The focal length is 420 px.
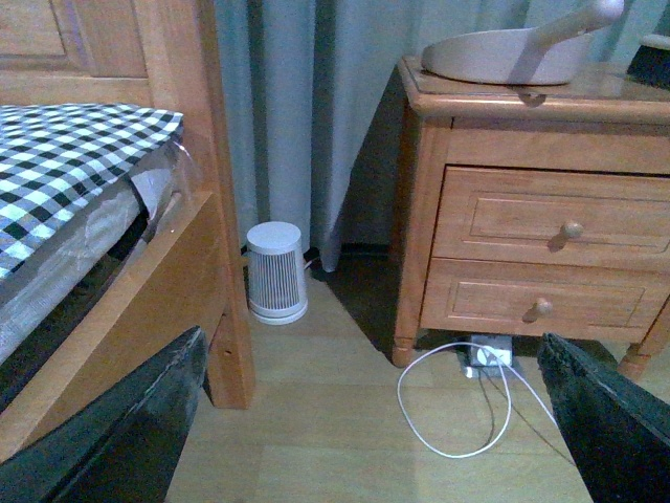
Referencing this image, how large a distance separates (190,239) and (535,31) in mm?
484

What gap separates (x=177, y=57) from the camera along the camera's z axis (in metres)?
0.415

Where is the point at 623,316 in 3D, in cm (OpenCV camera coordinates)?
(46.7, 9.6, 66.9)

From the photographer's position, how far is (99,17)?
16.33 inches

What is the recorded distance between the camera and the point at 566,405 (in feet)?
0.294

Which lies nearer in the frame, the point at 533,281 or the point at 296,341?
the point at 533,281

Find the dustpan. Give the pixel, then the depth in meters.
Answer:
[505,55], 0.536 meters

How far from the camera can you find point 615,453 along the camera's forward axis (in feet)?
0.252

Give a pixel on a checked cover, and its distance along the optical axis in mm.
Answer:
(73, 157), 305 mm

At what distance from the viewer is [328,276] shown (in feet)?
3.630

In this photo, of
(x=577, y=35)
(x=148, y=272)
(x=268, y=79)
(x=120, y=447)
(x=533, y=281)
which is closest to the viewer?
(x=120, y=447)

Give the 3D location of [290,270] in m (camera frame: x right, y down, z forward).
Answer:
(-0.092, 0.028, 0.875)

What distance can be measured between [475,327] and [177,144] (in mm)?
541

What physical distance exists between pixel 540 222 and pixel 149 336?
52.6 centimetres

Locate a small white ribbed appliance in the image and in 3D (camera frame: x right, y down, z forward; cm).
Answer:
(277,271), at (-11.6, 3.0, 86.3)

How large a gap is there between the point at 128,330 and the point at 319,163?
0.686m

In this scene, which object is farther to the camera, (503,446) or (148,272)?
(503,446)

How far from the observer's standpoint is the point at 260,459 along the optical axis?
66.2cm

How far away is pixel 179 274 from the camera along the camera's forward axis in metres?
0.396

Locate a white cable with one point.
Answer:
[399,389]

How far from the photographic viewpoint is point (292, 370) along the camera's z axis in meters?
0.822
